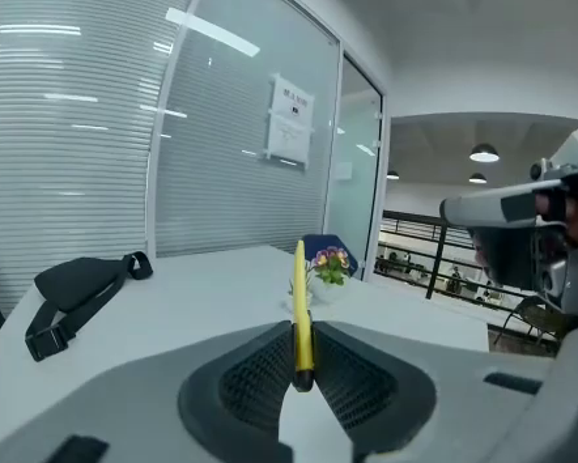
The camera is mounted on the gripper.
Query: how about the knife at x=301, y=315, is it farther than 0.2 m from the camera
Result: no
Query: How far into the scene is the spot at pixel x=344, y=181, counting from the camera? A rough figure will do.
Result: ~1.6 m
Query: Compare the spot at pixel x=156, y=228 with the spot at pixel x=319, y=156: which one is closer to the camera?
Result: the spot at pixel x=156, y=228
